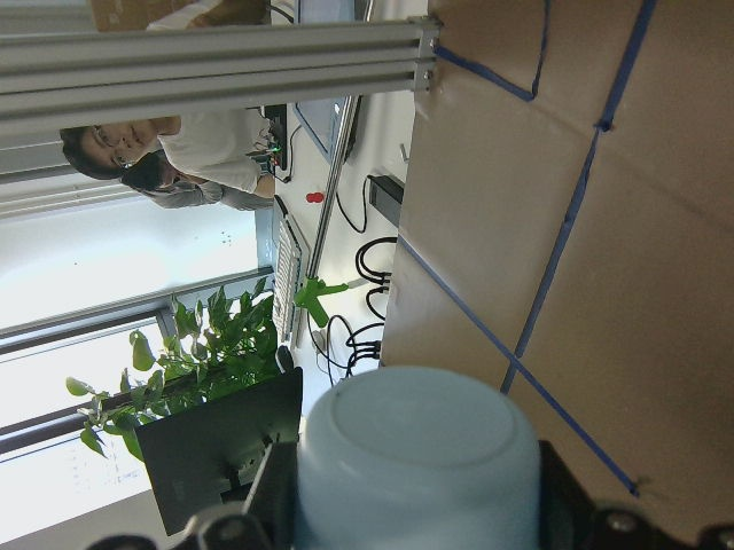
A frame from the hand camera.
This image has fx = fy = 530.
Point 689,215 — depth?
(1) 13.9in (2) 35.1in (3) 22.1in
1

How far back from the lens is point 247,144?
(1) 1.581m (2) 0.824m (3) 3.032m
1

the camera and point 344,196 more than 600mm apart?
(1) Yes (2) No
1

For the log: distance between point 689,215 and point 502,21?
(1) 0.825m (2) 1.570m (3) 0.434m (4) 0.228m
4

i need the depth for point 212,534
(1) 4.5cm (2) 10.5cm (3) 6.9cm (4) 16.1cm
2

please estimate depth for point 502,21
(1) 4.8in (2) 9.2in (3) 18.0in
3

